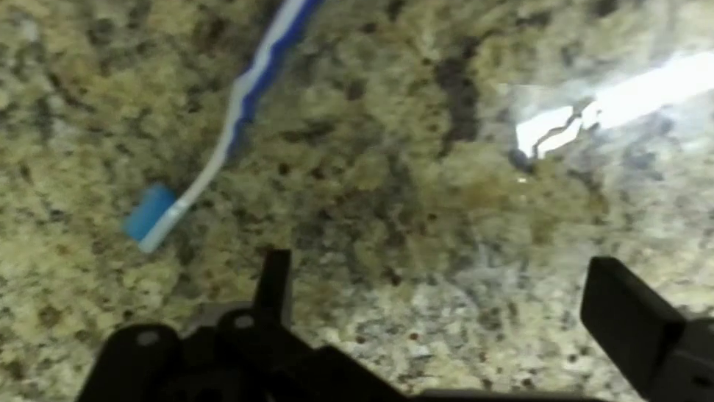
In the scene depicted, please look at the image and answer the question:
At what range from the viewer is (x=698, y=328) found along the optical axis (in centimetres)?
11.8

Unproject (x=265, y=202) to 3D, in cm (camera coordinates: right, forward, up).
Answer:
(-3.4, 20.0, -0.1)

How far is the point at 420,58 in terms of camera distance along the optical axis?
0.179 m

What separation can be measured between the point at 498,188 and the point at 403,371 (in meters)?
0.082

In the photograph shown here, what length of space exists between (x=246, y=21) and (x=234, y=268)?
0.091m

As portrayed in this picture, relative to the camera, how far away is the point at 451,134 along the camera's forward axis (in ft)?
0.605

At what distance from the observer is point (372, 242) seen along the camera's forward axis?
19.9 cm

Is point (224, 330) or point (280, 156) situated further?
point (280, 156)

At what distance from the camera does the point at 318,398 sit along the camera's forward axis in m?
0.084

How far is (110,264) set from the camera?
8.46 inches

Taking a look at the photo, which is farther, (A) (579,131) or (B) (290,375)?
(A) (579,131)

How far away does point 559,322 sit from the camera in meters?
0.200

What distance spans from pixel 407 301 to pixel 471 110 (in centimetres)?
7.5

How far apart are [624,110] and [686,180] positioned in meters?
0.032

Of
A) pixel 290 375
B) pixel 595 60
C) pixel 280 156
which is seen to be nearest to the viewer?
pixel 290 375

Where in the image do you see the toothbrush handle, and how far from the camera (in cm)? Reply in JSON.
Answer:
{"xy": [242, 93], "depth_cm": 18.1}

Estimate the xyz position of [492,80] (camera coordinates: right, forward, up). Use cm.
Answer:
(4.4, 17.8, 3.9)

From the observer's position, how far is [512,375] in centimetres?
20.8
